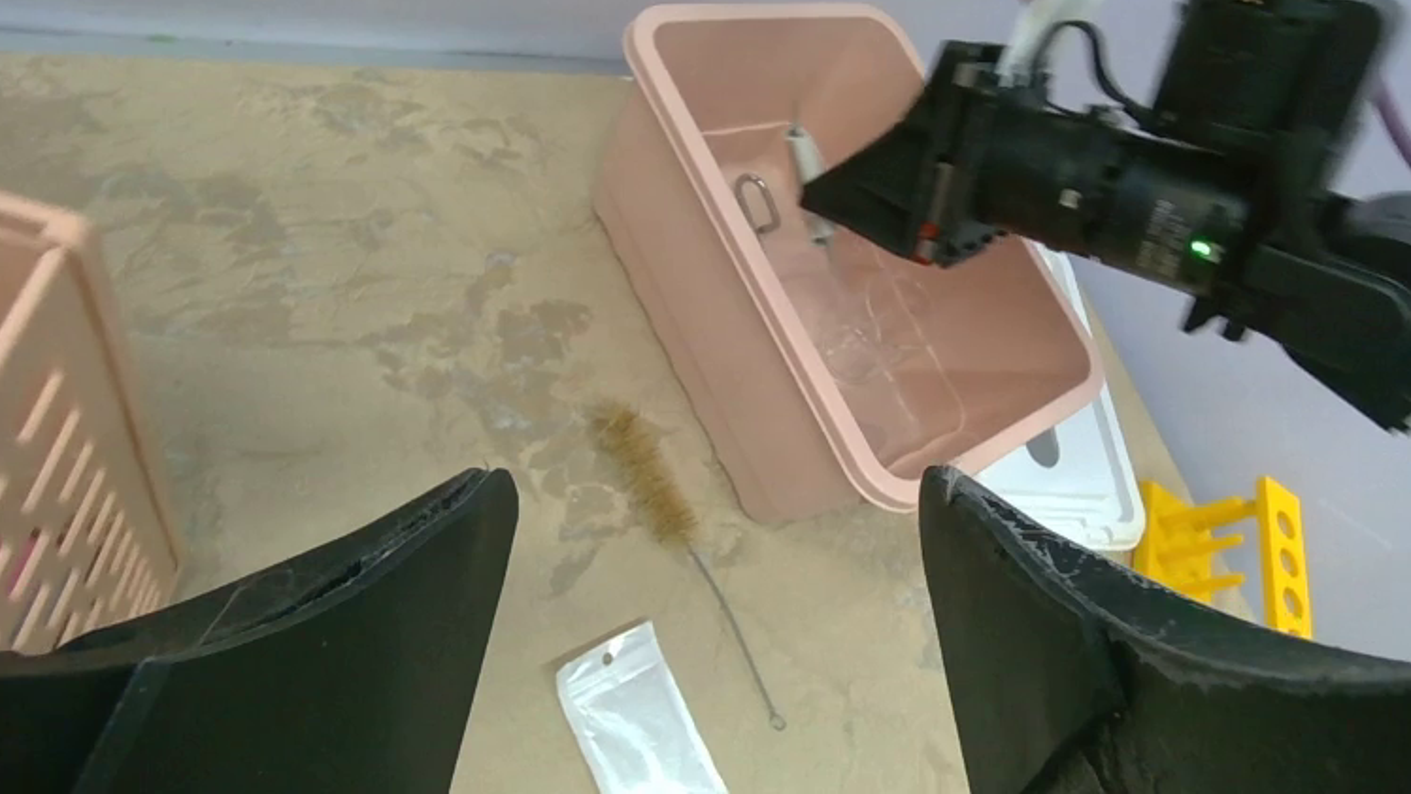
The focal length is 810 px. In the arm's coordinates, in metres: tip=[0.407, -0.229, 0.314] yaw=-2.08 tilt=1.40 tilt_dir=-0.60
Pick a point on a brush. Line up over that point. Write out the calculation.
Brush: pixel (629, 444)
Going straight down, the gripper lands at: (434, 697)
Offset right in the picture ≈ 0.080 m
Offset up in the picture ≈ 0.142 m
Picture right, in the arm's axes = (cos(yaw), sin(yaw)) = (cos(-2.08), sin(-2.08)) = (-0.487, -0.873)
Picture up, in the arm's axes = (-sin(yaw), cos(yaw)) = (0.873, -0.487)
Move = offset right × picture right + offset up × picture up = 0.080 × (-0.487, -0.873) + 0.142 × (0.873, -0.487) = (0.085, -0.139) m
Goal = tip + move = (0.407, -0.229) + (0.085, -0.139) = (0.492, -0.368) m
Distance to move = √(0.085² + (-0.139)²) = 0.163 m
Lined up to begin with (within 0.02 m)? 0.163 ≥ 0.02, so no
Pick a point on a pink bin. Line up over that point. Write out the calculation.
Pink bin: pixel (868, 364)
Going straight down, the gripper lands at: (434, 697)
Offset right in the picture ≈ 0.251 m
Offset up in the picture ≈ 0.238 m
Picture right, in the arm's axes = (cos(yaw), sin(yaw)) = (cos(-2.08), sin(-2.08)) = (-0.487, -0.873)
Picture up, in the arm's axes = (-sin(yaw), cos(yaw)) = (0.873, -0.487)
Move = offset right × picture right + offset up × picture up = 0.251 × (-0.487, -0.873) + 0.238 × (0.873, -0.487) = (0.086, -0.335) m
Goal = tip + move = (0.407, -0.229) + (0.086, -0.335) = (0.493, -0.564) m
Distance to move = √(0.086² + (-0.335)²) = 0.346 m
Lined up to begin with (within 0.02 m)? 0.346 ≥ 0.02, so no
